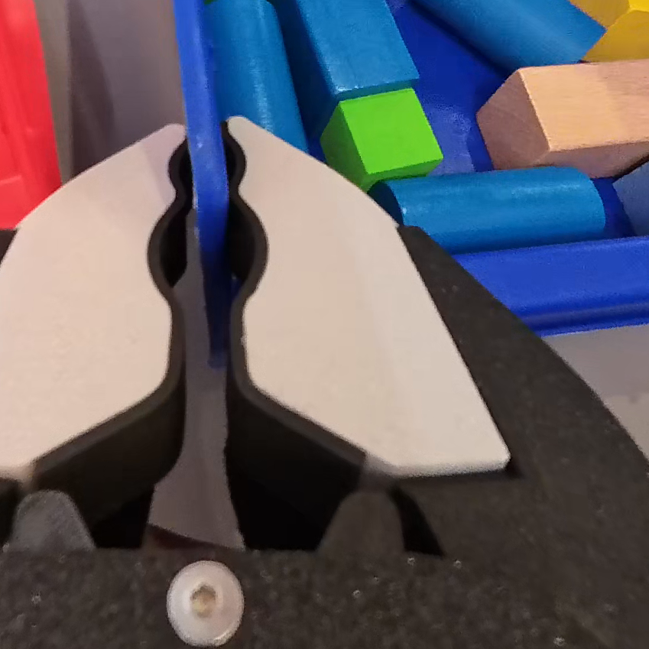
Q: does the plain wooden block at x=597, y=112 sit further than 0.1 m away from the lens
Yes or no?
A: Yes
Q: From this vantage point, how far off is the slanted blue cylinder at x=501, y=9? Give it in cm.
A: 20.9
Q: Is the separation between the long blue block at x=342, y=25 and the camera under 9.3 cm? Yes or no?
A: No
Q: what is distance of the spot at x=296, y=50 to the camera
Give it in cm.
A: 18.5
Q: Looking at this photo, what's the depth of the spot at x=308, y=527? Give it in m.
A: 0.179
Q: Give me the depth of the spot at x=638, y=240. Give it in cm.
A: 16.5
